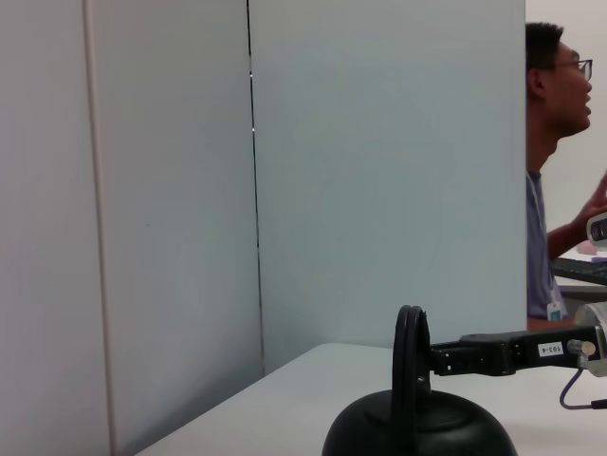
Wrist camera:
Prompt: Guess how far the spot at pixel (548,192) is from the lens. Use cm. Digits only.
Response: 222.8

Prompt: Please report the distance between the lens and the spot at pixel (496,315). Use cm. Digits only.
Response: 79.2

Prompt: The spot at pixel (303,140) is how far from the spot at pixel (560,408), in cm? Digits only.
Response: 48.1

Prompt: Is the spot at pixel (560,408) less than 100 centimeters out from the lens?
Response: Yep

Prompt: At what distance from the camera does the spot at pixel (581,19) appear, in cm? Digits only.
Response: 209.9

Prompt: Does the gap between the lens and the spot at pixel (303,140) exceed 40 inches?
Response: Nope

